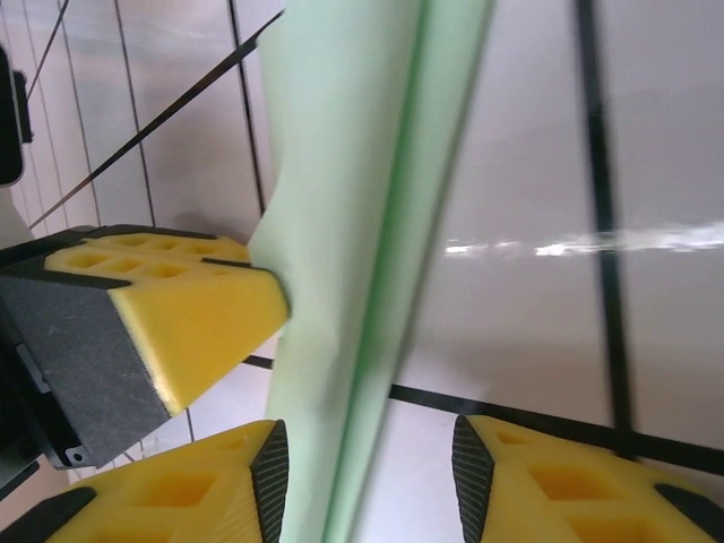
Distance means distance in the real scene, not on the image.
dist point (x=147, y=260) to point (x=195, y=72):
3 inches
direct distance point (x=635, y=361)–point (x=163, y=65):
8 inches
distance between point (x=384, y=78) and point (x=438, y=420):
3 inches
